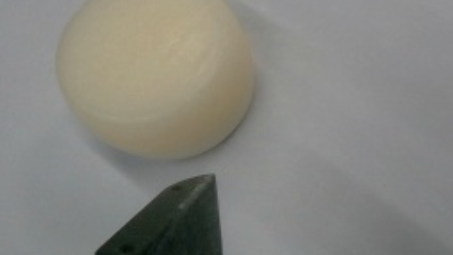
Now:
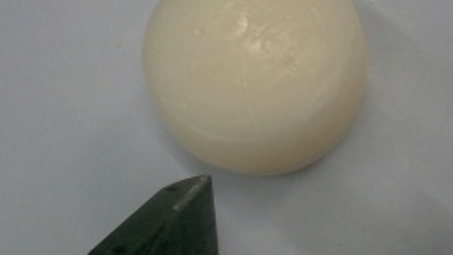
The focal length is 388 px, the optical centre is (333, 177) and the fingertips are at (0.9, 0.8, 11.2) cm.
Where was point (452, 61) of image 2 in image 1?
[333, 51]
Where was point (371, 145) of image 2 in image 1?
[271, 127]
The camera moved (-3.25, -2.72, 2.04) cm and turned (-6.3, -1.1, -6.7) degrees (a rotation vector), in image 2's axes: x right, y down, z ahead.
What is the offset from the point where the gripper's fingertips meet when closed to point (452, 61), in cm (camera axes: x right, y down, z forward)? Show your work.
Same point in image 1: (333, 51)
Lens distortion: small
Corrected for the turn = (333, 51) rotated by (6.3, 1.1, 6.7) degrees = (359, 3)
Parallax in x = 359 - 452 = -93 px
Pixels from centre = 359 - 333 = 26 px
Depth = (focal length * move right - pixels from centre * move ahead) / parallax = (388 * (-3.25) - 26 * 2.04) / (-93) = (-1261 - 53.04) / (-93) = -1314.04 / (-93) = 14.1 cm
Right of the camera = (x - centre x) * depth / focal length = (452 - 333) * 14.1 / 388 = 4.3 cm
Down from the camera = (y - centre y) * depth / focal length = (61 - 177) * 14.1 / 388 = -4.2 cm
From the fingertips = (right, down, depth) - fingertips = (4.3, -4.2, 14.1) - (0.9, 0.8, 11.2) = (3.4, -5.0, 2.9) cm
Is that point where the fingertips would close? no
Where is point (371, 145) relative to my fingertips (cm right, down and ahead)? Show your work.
Same point in image 1: (271, 127)
Lens distortion: small
Corrected for the turn = (271, 127) rotated by (6.3, 1.1, 6.7) degrees = (286, 76)
Parallax in x = 286 - 371 = -85 px
Pixels from centre = 286 - 333 = -47 px
Depth = (focal length * move right - pixels from centre * move ahead) / parallax = (388 * (-3.25) - (-47) * 2.04) / (-85) = (-1261 - (-95.88)) / (-85) = -1165.12 / (-85) = 13.7 cm
Right of the camera = (x - centre x) * depth / focal length = (371 - 333) * 13.7 / 388 = 1.3 cm
Down from the camera = (y - centre y) * depth / focal length = (145 - 177) * 13.7 / 388 = -1.1 cm
From the fingertips = (right, down, depth) - fingertips = (1.3, -1.1, 13.7) - (0.9, 0.8, 11.2) = (0.4, -1.9, 2.5) cm
Is that point where the fingertips would close? no
